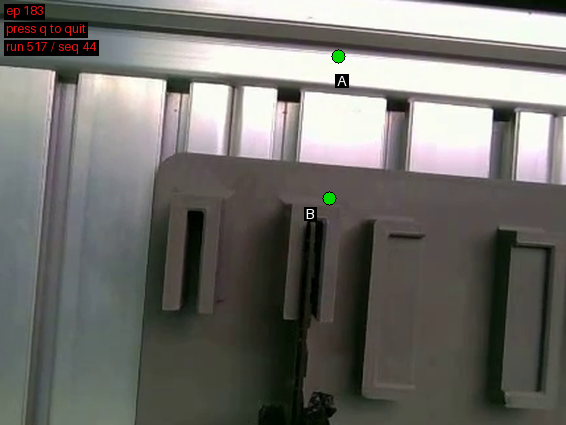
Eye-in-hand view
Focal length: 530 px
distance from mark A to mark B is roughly 5.2 cm
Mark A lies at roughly 18.8 cm from the camera.
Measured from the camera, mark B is 18.1 cm away.
